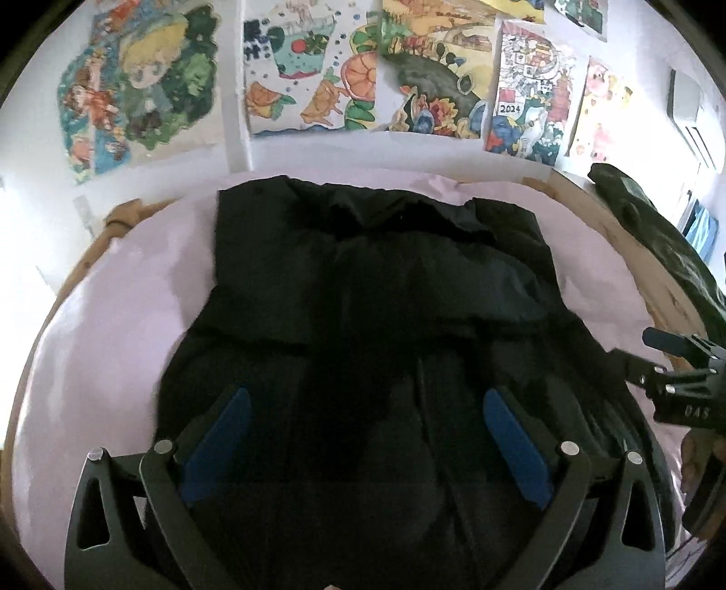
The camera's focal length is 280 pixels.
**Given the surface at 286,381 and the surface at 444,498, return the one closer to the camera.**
The surface at 444,498

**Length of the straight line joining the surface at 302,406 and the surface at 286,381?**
3.0 cm

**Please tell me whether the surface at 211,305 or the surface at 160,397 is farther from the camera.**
The surface at 211,305

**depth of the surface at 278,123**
44.5 cm

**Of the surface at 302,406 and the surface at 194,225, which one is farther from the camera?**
The surface at 194,225

